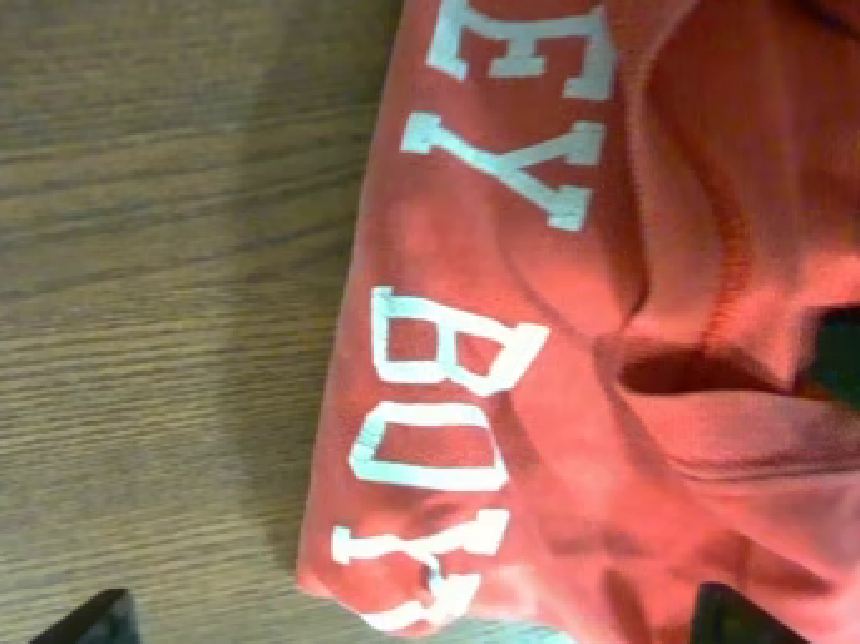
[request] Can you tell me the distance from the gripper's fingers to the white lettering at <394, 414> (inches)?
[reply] around 2.8 inches
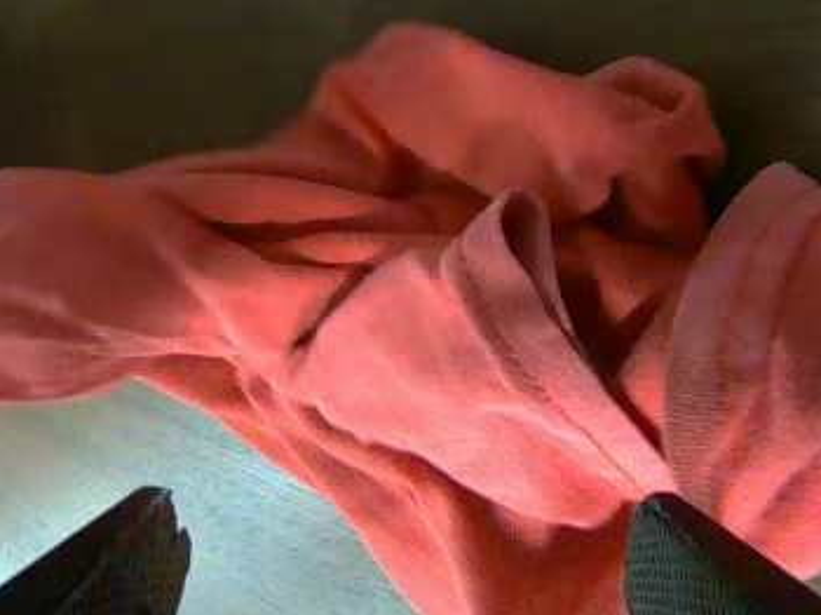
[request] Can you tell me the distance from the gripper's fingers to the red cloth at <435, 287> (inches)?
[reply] around 2.2 inches
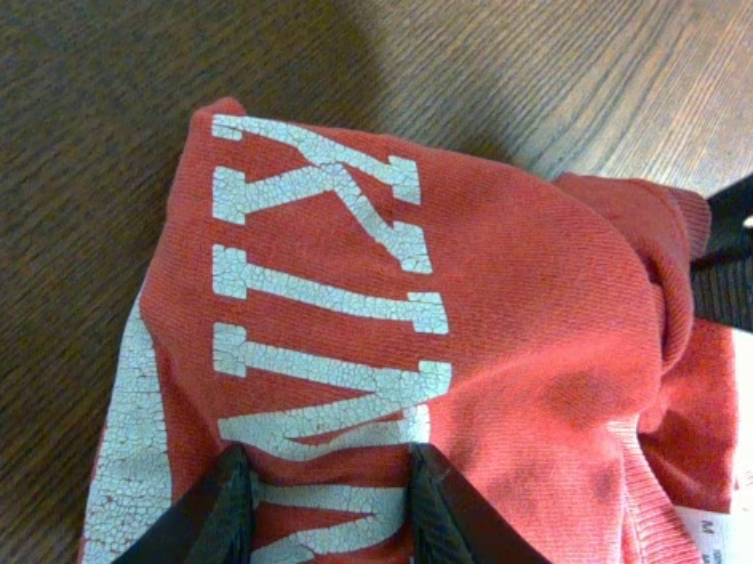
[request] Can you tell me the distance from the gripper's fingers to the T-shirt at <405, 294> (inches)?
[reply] around 1.4 inches
